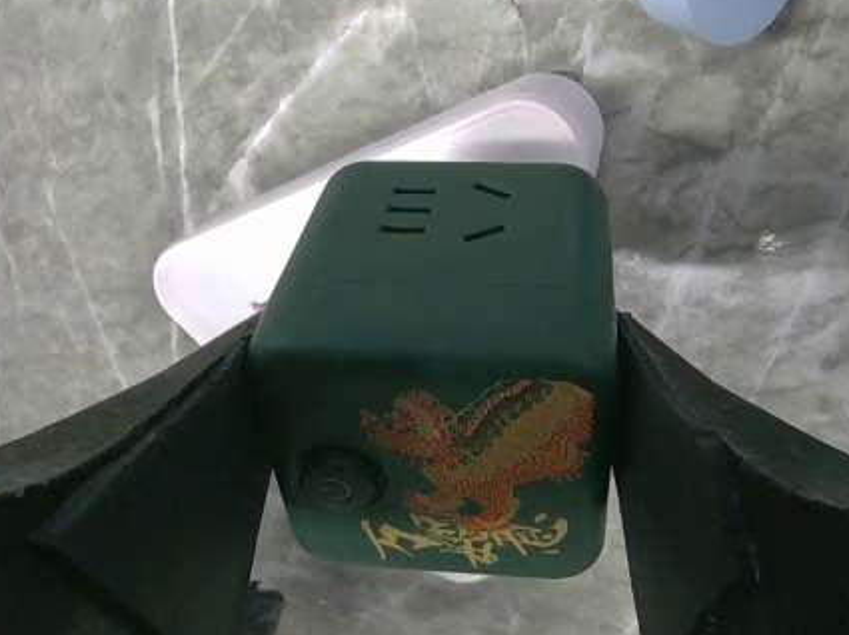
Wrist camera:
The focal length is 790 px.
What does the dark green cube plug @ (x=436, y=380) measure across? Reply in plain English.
That'd be about 54 millimeters.
